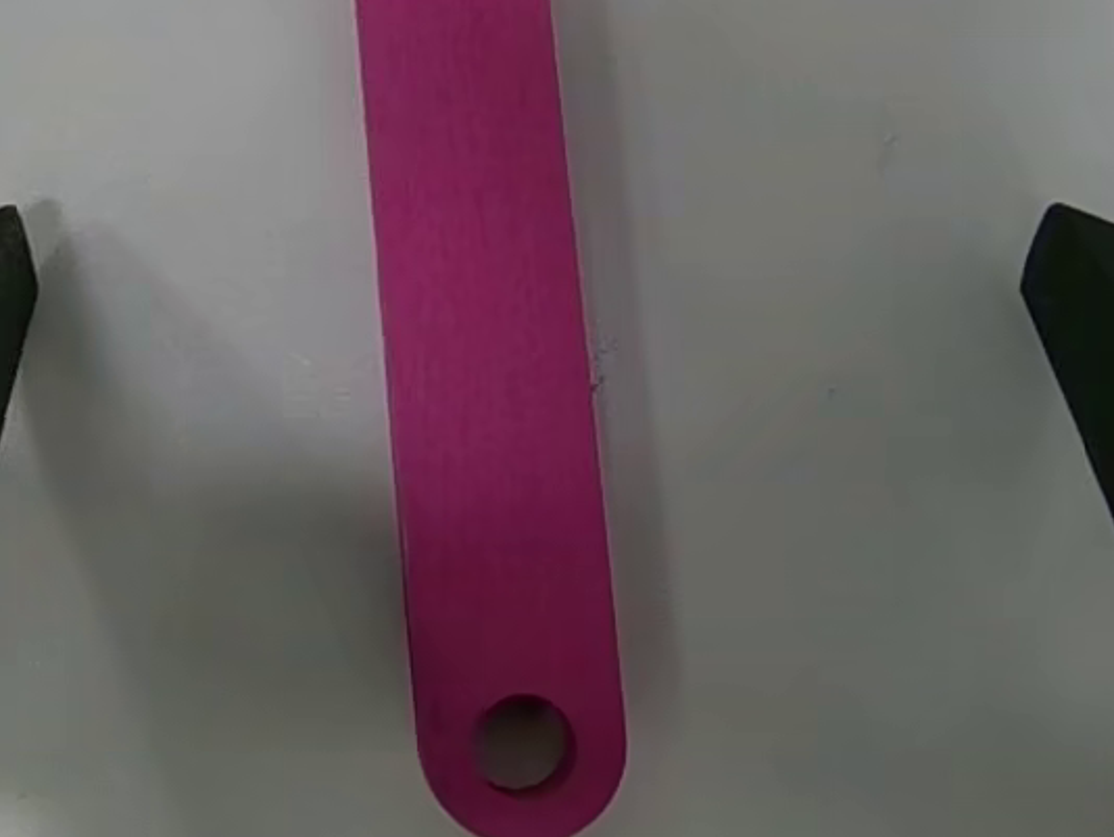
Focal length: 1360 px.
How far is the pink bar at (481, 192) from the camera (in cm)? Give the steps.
Real size ≈ 1.8 cm
Edge pixels: (371, 202), (568, 185)
Size in pixels = √((568 − 371)² + (202 − 185)²) = 198 px
Distance = focal length × real size ÷ size in pixels = 1360 × 1.8 ÷ 198 = 12.4 cm
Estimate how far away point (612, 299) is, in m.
0.131
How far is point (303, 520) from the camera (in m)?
0.128
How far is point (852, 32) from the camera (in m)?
0.134
